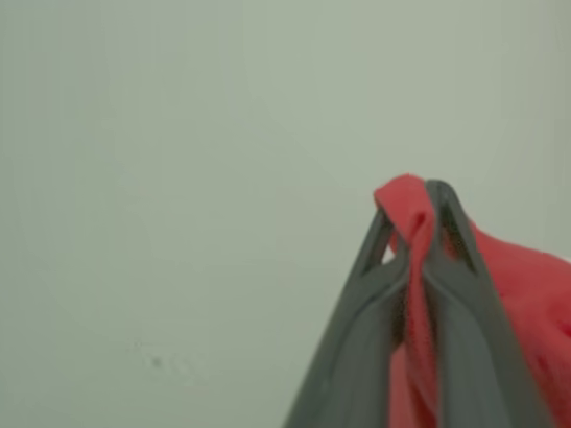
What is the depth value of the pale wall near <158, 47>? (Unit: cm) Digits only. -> 37.8
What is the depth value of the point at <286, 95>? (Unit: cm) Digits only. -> 41.8
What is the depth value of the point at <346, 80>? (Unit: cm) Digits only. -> 43.3
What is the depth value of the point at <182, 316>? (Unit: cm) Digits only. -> 41.7
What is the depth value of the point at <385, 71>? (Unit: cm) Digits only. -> 44.5
